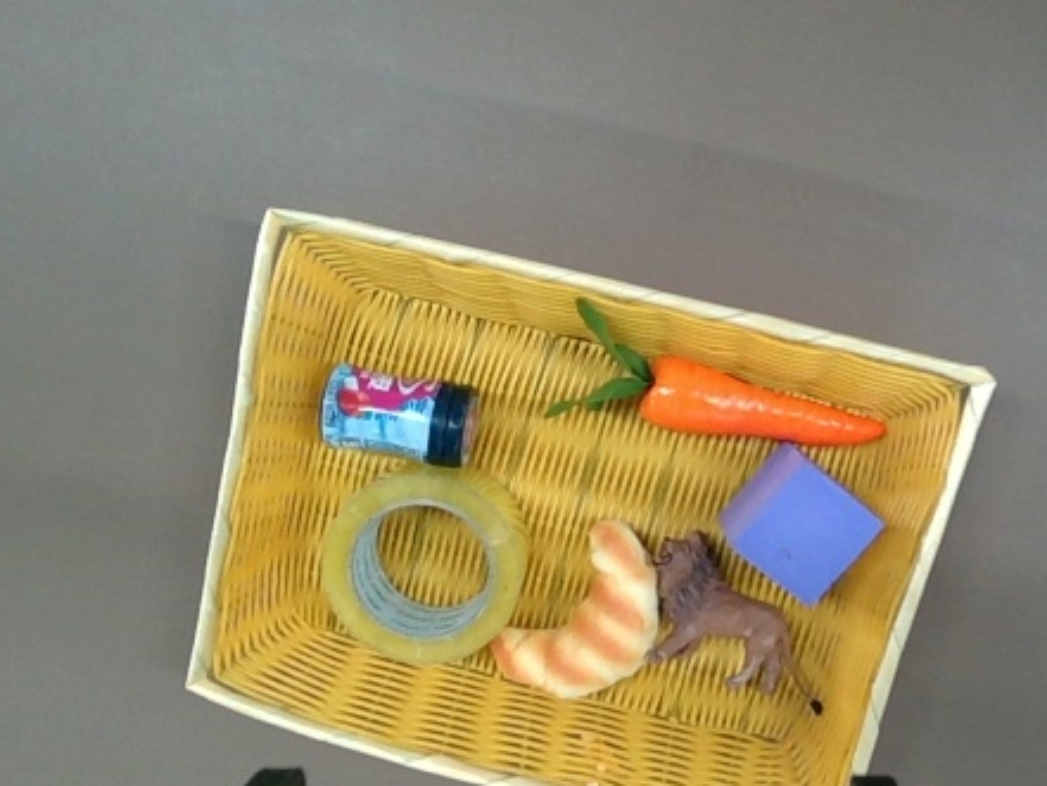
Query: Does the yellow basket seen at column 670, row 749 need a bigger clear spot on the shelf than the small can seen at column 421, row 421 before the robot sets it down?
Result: Yes
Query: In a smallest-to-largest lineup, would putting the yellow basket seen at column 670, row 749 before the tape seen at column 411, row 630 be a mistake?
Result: Yes
